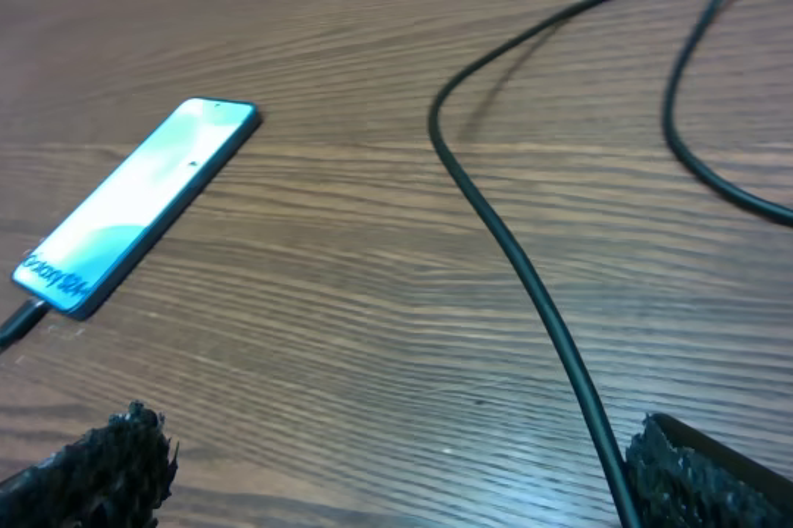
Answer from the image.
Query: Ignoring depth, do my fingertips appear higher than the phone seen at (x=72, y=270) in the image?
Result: No.
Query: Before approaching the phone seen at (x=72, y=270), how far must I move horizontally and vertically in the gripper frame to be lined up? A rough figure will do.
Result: 0.18 m left, 0.04 m down.
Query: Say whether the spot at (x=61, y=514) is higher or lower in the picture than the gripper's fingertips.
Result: Lower.
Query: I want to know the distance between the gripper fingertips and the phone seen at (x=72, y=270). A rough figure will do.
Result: Roughly 0.24 m.
